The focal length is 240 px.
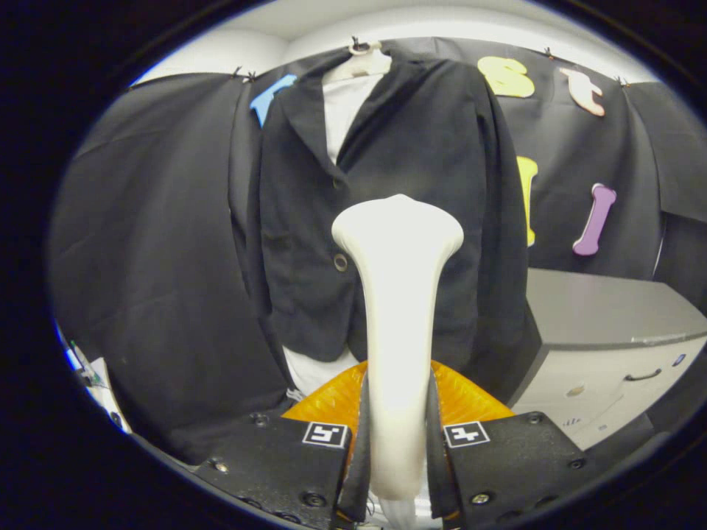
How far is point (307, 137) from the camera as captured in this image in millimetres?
292

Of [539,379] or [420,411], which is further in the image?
[539,379]

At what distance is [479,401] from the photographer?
78 millimetres

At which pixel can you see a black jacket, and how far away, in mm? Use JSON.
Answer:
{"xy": [411, 169], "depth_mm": 269}

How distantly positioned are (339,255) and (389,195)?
10.9cm

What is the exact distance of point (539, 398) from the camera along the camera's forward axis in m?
0.219

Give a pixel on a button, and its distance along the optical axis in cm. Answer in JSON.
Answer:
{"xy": [342, 262], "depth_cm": 31.5}

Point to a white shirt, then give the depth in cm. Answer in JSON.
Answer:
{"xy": [342, 111], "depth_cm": 29.0}

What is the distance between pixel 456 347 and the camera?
11.50 inches

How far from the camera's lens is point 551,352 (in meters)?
0.194

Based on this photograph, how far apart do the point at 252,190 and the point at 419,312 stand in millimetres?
425

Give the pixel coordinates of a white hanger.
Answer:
[360, 65]

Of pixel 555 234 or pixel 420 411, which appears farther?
pixel 555 234

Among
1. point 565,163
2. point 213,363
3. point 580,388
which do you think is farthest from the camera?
point 213,363

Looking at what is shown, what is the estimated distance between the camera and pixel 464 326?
0.941ft

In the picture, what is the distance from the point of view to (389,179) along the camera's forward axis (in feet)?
0.922

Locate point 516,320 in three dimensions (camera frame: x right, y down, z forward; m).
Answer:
(0.226, 0.092, 0.269)

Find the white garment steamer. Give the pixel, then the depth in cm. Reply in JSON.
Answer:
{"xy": [398, 294], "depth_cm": 12.6}

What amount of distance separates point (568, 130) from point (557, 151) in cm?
11.7

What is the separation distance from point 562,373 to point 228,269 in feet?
3.583

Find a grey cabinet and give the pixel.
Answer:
[609, 331]

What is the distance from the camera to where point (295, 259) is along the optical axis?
0.343 m

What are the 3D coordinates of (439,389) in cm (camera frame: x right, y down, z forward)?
(3.9, 7.1, 9.7)
